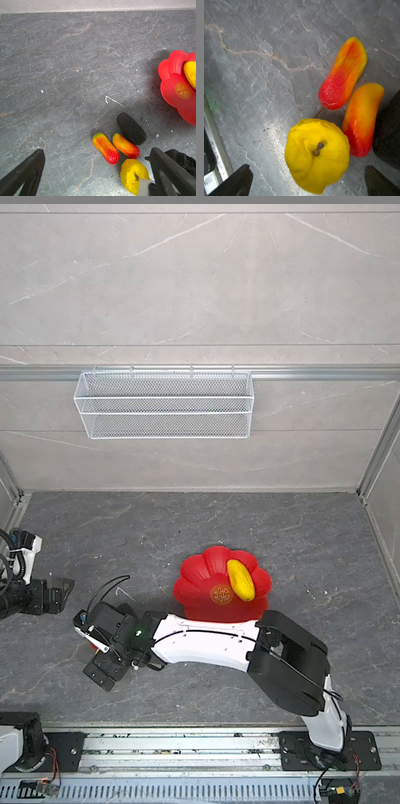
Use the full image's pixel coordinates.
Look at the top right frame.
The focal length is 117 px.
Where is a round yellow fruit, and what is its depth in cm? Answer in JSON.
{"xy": [316, 154], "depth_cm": 10.1}
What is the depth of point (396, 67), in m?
0.16
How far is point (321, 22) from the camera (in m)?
0.17
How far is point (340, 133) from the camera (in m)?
0.10
